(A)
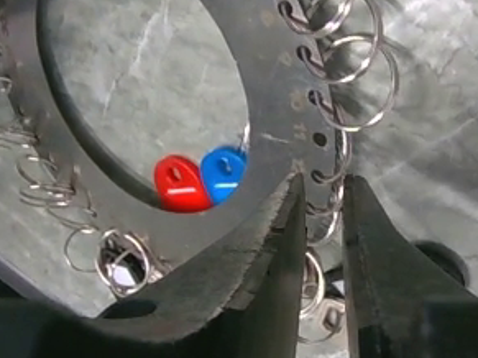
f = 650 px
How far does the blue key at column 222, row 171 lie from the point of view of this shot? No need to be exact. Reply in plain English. I'd estimate 0.20 metres.
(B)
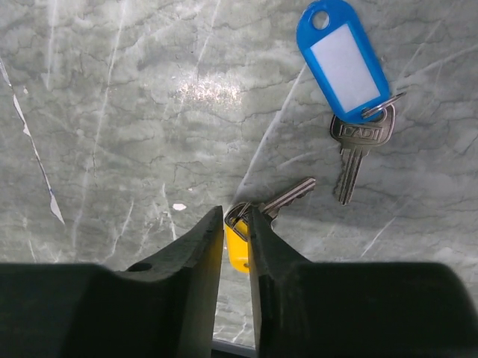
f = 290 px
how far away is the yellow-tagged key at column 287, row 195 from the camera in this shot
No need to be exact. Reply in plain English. About 0.15 metres from the camera.
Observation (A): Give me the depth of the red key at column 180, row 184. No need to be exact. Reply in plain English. Approximately 0.21 metres.
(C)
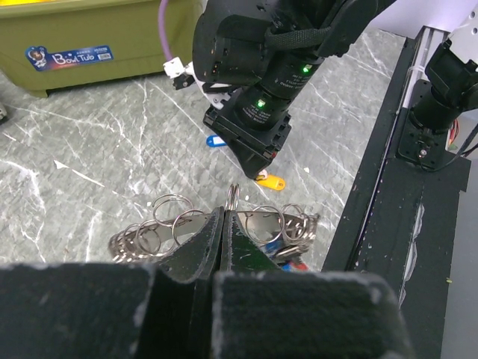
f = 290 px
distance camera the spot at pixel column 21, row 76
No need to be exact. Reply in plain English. The spot at pixel column 21, row 76 sits about 0.47 metres away.
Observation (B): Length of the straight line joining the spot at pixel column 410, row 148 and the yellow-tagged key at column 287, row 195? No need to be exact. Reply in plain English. Roughly 0.06 metres.
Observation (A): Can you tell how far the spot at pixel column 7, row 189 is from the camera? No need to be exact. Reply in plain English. I'd say 0.29 metres.
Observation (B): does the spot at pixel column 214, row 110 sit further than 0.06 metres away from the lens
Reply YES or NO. YES
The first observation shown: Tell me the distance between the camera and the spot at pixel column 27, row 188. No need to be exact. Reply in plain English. Somewhere near 0.28 metres.
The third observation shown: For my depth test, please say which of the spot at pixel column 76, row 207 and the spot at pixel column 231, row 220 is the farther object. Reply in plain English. I'd go with the spot at pixel column 76, row 207.
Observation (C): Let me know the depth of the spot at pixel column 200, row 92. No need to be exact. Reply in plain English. Depth: 0.53 metres.
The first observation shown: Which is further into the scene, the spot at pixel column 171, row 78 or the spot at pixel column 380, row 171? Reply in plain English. Farther: the spot at pixel column 171, row 78
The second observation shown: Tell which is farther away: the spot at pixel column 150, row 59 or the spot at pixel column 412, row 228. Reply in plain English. The spot at pixel column 412, row 228 is farther.
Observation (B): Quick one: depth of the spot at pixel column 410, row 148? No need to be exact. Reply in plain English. Somewhere near 0.13 metres.
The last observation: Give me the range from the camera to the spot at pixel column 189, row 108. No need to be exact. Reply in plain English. Estimated at 0.51 metres.
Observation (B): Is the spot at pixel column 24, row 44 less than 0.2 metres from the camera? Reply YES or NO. YES
